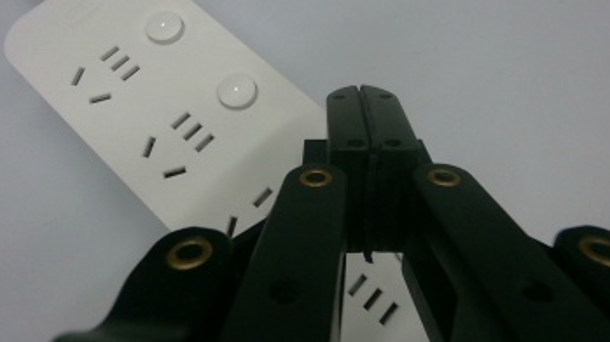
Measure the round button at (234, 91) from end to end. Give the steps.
Physical size ≈ 1.4 cm
Endpoints: (217, 91), (256, 91)
Apparent size = 256 - 217 = 39 px
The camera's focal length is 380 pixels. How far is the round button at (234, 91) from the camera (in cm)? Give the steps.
Depth = focal length × physical size / apparent size = 380 × 1.4 / 39 = 13.6 cm
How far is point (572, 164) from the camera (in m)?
0.172
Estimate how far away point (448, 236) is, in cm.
6.2
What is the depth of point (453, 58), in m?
0.190
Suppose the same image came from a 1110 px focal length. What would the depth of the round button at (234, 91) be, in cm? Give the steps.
Depth = focal length × physical size / apparent size = 1110 × 1.4 / 39 = 39.8 cm
